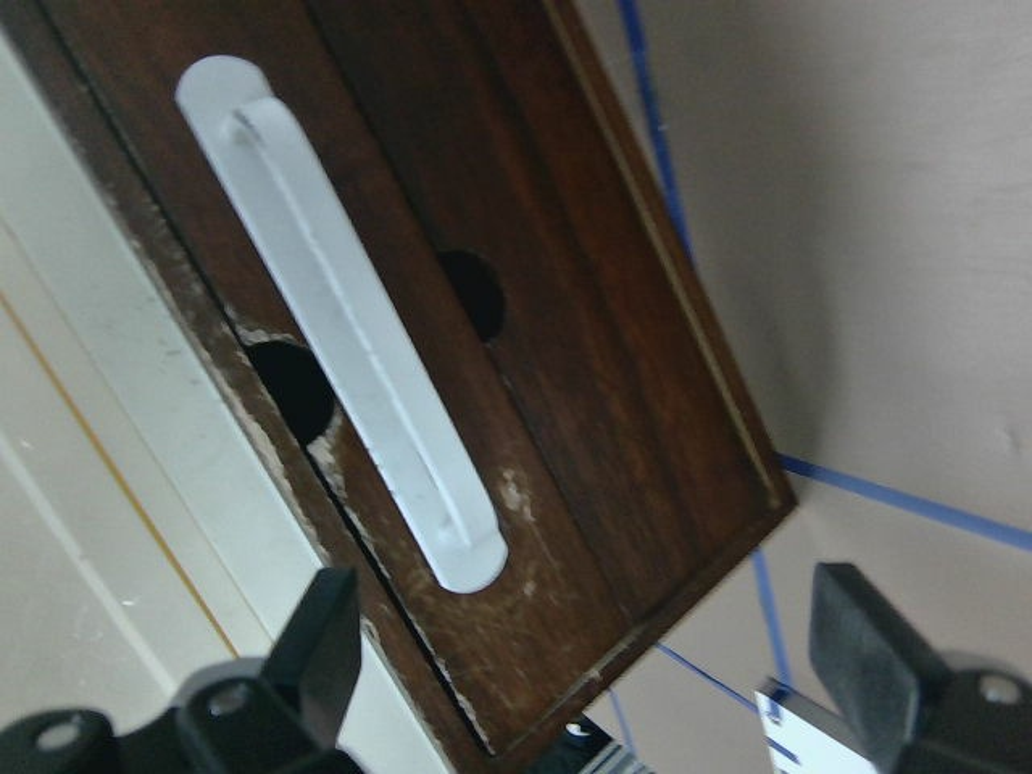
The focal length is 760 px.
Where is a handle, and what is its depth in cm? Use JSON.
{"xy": [263, 160], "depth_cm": 23.1}
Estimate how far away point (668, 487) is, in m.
0.339
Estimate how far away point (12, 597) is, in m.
0.227
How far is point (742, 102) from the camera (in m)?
0.286
